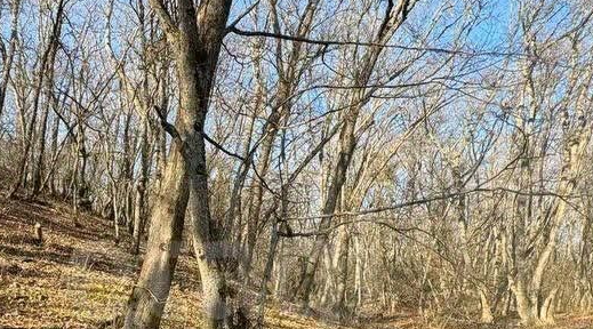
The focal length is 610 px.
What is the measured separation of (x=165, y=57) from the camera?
21.8 ft

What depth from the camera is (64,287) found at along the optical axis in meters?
7.55

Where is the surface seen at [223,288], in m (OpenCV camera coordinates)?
(-0.58, 0.93, 4.59)

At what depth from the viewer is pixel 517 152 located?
50.2 ft

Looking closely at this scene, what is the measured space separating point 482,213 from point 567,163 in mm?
2405

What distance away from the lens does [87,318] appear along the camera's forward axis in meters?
6.34

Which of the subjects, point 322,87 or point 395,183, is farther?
point 395,183

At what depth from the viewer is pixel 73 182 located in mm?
18351

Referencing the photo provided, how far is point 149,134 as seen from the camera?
13501 mm

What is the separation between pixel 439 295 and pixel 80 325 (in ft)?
38.7

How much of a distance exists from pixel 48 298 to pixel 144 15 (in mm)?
4896

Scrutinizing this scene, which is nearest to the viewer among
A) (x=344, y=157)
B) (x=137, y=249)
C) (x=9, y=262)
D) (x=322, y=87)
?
(x=322, y=87)

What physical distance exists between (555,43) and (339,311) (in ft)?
26.3

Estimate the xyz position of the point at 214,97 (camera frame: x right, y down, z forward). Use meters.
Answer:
(-0.84, -0.67, 5.94)

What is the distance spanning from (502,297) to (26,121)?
606 inches

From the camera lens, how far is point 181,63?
3702 millimetres

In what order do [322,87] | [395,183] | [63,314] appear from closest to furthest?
1. [322,87]
2. [63,314]
3. [395,183]

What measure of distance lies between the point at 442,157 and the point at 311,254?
25.6 ft

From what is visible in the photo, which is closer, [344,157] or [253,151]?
[253,151]

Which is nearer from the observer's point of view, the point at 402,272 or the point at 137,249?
the point at 137,249

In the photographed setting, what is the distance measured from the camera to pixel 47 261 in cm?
892

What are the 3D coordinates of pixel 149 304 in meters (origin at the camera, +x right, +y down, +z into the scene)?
(-1.25, 1.16, 4.98)

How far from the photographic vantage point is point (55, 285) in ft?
24.7
